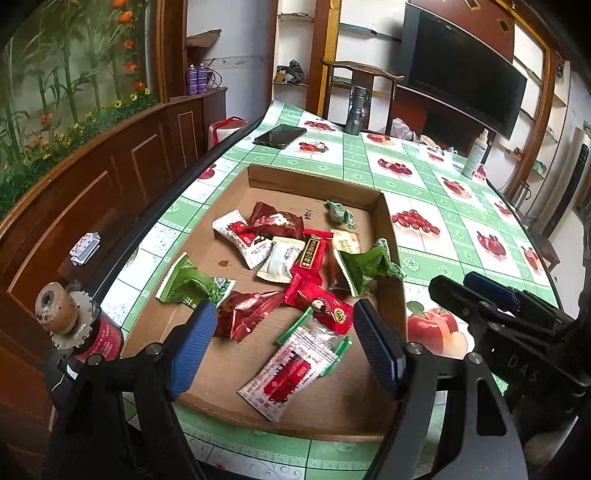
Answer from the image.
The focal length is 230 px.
The red-and-white sachet seen at x=291, y=375 and the cardboard tray seen at x=314, y=177 differ in depth, and the closer of them is the red-and-white sachet.
The estimated distance from the surface at x=455, y=215 to the red-and-white sachet seen at x=291, y=375 is 42 cm.
A straight line from the surface at x=396, y=277 to the surface at x=132, y=329 would be 23 cm long.
The direct distance between the cardboard tray seen at x=314, y=177 and the surface at x=421, y=145 works out to 53 cm.
